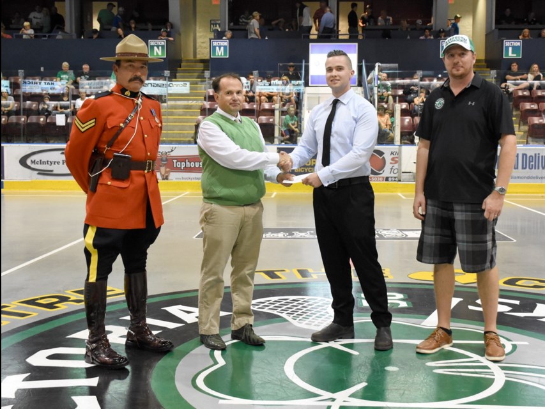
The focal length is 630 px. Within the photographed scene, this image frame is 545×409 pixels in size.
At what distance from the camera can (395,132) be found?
14.9 meters

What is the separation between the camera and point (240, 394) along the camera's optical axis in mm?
3311

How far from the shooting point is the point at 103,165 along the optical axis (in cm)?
378

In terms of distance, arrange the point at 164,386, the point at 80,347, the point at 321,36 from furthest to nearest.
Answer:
the point at 321,36 → the point at 80,347 → the point at 164,386

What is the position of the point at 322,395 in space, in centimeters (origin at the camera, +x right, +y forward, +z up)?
(26, 327, -100)

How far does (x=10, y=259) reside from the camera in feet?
23.0

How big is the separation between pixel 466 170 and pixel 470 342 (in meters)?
1.18

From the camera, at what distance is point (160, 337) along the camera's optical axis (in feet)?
13.8

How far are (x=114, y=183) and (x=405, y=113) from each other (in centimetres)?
1226

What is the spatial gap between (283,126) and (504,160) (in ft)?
38.4

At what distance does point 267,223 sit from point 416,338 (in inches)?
217

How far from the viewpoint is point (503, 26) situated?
22859 mm

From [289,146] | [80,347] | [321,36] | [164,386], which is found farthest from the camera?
[321,36]

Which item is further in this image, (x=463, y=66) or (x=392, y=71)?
(x=392, y=71)

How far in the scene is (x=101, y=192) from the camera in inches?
148

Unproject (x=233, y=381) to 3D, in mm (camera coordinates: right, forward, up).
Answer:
(-216, 3492, -984)

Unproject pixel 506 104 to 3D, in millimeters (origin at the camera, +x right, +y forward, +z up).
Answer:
(1380, 3669, 589)

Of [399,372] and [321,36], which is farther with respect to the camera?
[321,36]

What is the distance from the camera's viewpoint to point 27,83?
15.9 meters

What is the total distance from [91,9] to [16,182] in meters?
12.7

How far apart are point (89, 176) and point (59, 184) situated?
476 inches

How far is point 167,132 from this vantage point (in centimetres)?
1518
